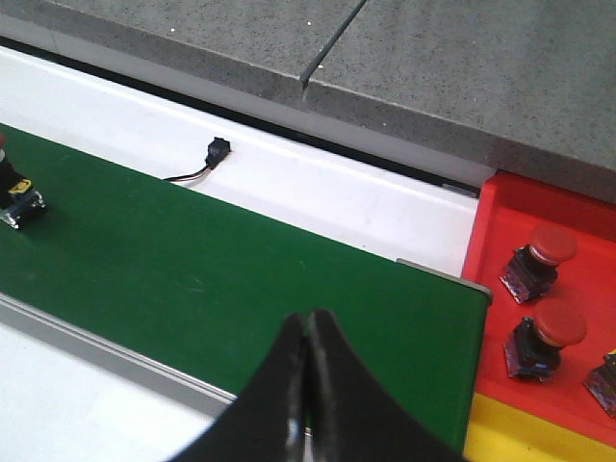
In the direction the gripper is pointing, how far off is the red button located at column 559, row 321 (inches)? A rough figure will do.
8in.
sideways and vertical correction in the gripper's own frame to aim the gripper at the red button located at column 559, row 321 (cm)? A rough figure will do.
Right by 18cm, down by 12cm.
